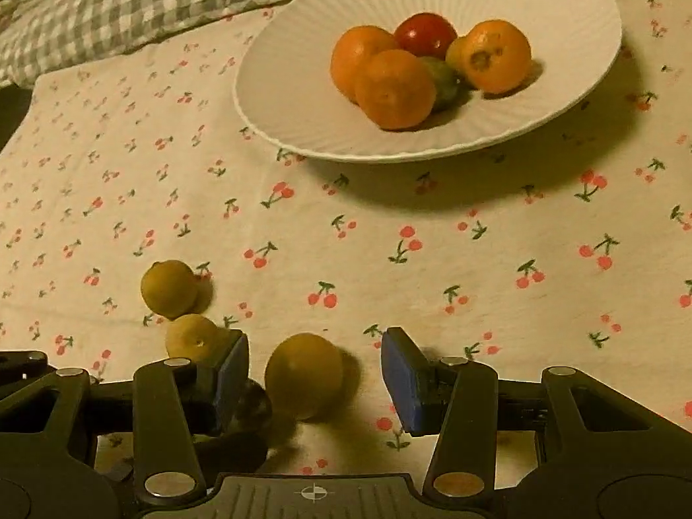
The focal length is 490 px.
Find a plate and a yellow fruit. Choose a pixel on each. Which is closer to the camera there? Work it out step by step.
Plate: pixel (288, 95), depth ≈ 26.3 cm
Yellow fruit: pixel (306, 376), depth ≈ 16.5 cm
Comparison: 16.5 < 26.3
Answer: yellow fruit
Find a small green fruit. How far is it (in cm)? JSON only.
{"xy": [443, 82], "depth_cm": 22.8}
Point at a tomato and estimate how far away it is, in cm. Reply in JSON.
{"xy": [425, 32], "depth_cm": 24.7}
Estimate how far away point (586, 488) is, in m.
0.051
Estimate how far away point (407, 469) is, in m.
0.148
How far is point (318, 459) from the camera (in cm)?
16.2
